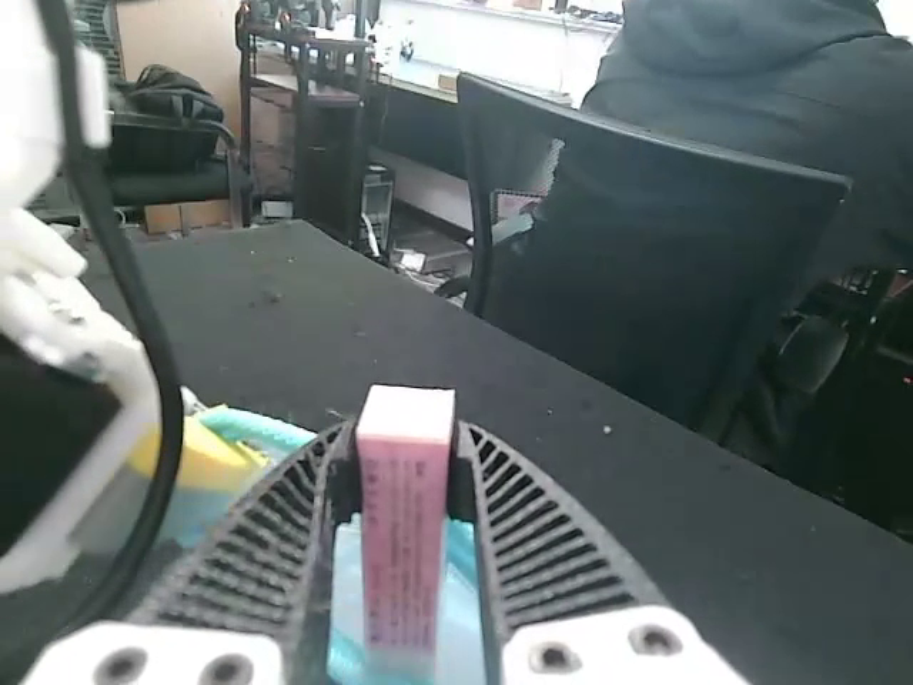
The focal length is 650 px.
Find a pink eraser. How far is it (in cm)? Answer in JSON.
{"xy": [404, 431], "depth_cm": 12.2}
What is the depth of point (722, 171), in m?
0.552
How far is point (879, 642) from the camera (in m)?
0.308
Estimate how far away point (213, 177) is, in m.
1.673
